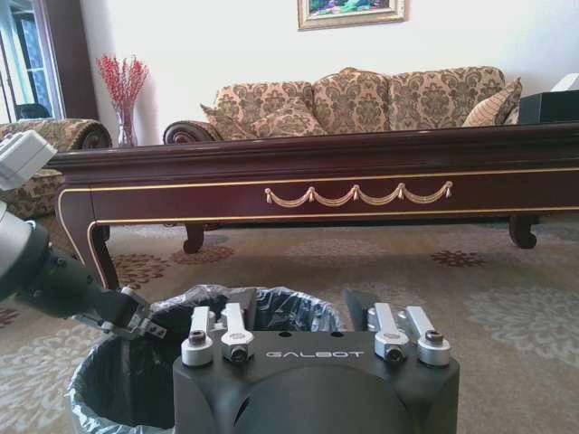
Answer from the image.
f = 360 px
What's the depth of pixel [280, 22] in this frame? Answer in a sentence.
It's roughly 2.73 meters from the lens.

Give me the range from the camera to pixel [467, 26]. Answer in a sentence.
The depth is 2.57 meters.

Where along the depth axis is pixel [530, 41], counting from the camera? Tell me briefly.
About 2.53 meters from the camera.

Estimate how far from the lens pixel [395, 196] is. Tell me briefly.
Roughly 0.87 meters from the viewpoint.

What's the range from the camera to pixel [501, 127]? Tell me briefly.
Somewhere near 0.77 meters.

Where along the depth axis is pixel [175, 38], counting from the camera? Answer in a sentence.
It's roughly 2.87 meters from the lens.

